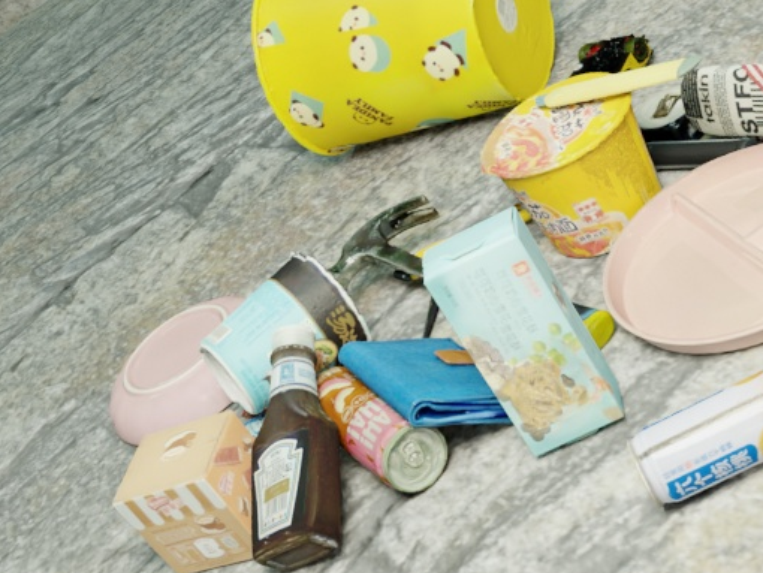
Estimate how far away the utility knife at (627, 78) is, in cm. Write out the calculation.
Opposite edges: (536, 100), (697, 64)
Actual size across the line of sight ≈ 13.7 cm
Apparent size = √((697 - 536)² + (100 - 64)²) = 165 px
Focal length ≈ 1370 px
Distance from the camera = focal length · actual size / apparent size = 1370 · 13.7 / 165 = 113.8 cm
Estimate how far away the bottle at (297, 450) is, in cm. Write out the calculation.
Opposite edges: (297, 327), (297, 569)
Actual size across the line of sight ≈ 19.1 cm
Apparent size = 569 - 327 = 242 px
Distance from the camera = focal length · actual size / apparent size = 1370 · 19.1 / 242 = 108.1 cm
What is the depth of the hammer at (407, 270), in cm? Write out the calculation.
Opposite edges: (387, 208), (603, 346)
Actual size across the line of sight ≈ 22.1 cm
Apparent size = √((603 - 387)² + (346 - 208)²) = 256 px
Distance from the camera = focal length · actual size / apparent size = 1370 · 22.1 / 256 = 118.3 cm
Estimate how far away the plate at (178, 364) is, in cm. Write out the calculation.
Opposite edges: (241, 299), (122, 439)
Actual size across the line of sight ≈ 18.2 cm
Apparent size = √((241 - 122)² + (439 - 299)²) = 184 px
Distance from the camera = focal length · actual size / apparent size = 1370 · 18.2 / 184 = 135.5 cm
